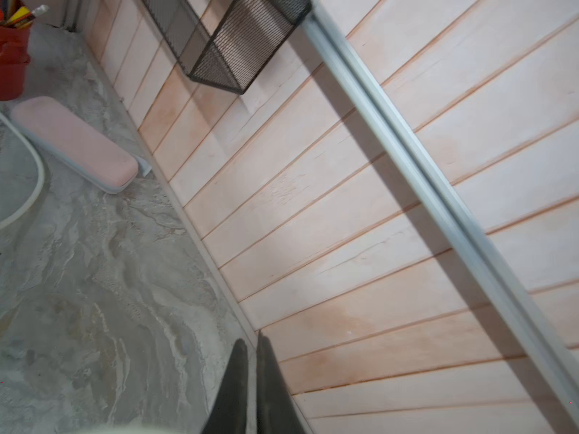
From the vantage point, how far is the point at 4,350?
21.2 cm

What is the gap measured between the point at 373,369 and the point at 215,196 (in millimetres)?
387

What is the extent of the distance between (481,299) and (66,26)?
0.888 m

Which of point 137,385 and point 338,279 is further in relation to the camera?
point 338,279

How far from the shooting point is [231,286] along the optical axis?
497 mm

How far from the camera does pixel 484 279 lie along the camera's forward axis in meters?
0.293

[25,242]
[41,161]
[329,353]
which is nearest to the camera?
[25,242]

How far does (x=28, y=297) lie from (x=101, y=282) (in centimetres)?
7.6

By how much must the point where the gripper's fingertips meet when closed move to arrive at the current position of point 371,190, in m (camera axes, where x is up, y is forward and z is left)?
(0.084, 0.264, -0.125)

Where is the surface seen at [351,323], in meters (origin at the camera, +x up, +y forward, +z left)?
(-0.160, 0.413, -0.096)

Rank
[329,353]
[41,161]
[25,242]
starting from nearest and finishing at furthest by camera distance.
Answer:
[25,242] → [41,161] → [329,353]

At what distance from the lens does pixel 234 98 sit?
1.331ft

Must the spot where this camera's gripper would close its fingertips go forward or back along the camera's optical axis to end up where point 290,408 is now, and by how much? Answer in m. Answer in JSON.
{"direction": "back", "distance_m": 0.031}

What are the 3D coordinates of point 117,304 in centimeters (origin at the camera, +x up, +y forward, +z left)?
(-11.5, 31.0, 24.3)

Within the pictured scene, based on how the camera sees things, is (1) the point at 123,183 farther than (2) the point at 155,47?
No

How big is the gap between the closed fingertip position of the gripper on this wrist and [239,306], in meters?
0.408

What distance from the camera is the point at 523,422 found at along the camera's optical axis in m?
0.349

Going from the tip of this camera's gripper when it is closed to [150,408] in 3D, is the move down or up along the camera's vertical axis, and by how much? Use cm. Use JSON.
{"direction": "down", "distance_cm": 18.0}

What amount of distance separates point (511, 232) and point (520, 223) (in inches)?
0.46

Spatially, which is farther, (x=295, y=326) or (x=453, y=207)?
(x=295, y=326)

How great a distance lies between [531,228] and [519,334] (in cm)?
10.5

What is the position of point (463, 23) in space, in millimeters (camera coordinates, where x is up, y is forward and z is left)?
(189, 281, -178)

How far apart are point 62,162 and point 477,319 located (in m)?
0.625

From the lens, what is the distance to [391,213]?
35.6 cm

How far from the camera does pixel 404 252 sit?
361 millimetres

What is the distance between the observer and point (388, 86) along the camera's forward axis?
317mm

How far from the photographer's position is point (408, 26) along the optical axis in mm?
297
